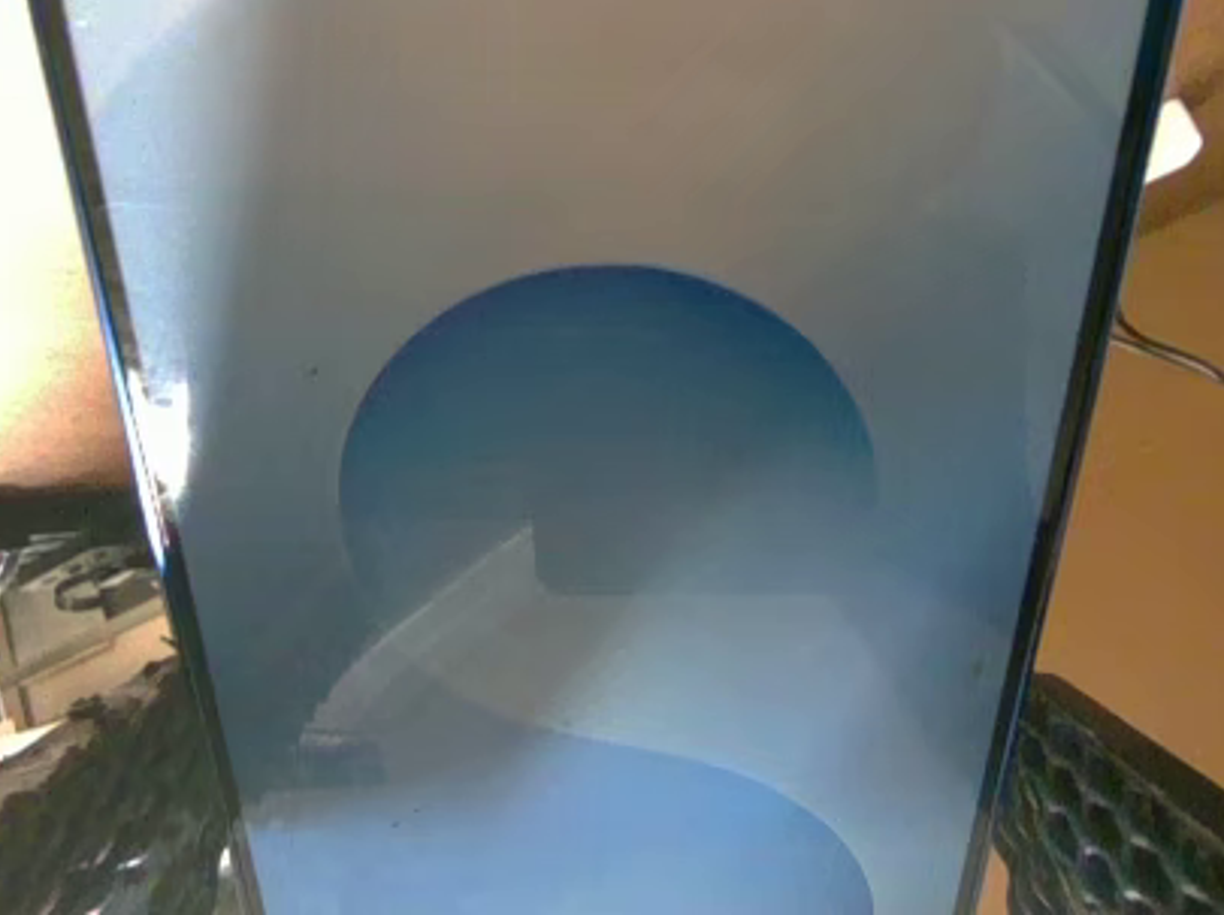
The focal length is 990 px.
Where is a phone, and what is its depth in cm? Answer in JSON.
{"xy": [608, 140], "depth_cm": 6.6}
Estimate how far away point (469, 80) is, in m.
0.065
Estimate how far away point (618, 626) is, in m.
0.084
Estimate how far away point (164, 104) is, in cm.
6.5
